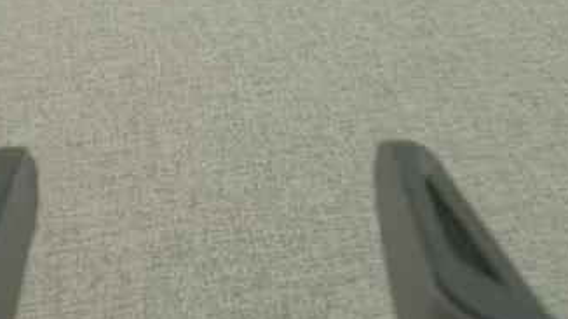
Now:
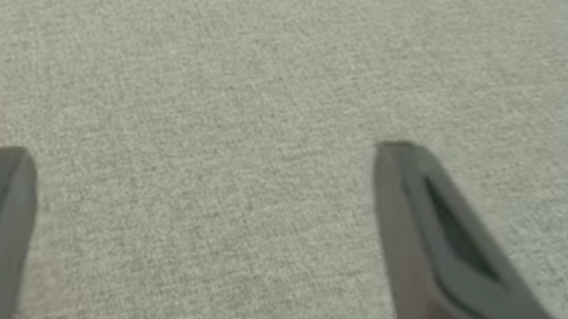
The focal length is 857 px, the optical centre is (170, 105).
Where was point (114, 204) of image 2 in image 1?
[370, 317]
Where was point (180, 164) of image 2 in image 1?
hidden
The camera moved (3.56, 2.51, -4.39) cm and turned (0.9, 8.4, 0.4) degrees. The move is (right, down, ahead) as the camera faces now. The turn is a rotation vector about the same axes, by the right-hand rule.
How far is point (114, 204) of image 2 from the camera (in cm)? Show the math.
Same point in image 1: (370, 317)
Lens distortion: small
Without the rotation = (370, 317) rotated by (-0.9, -8.4, -0.4) degrees = (243, 325)
Shift in x = 243 - 114 = 129 px
Pixels from centre = 243 - 170 = 73 px
Depth = (focal length * move right - pixels from centre * move ahead) / shift = (857 * 3.56 - 73 * (-4.39)) / 129 = (3050.92 - (-320.47)) / 129 = 3371.39 / 129 = 26.1 cm
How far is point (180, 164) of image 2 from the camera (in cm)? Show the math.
Same point in image 1: hidden, so can't triangulate
Depth ~ 27.4 cm
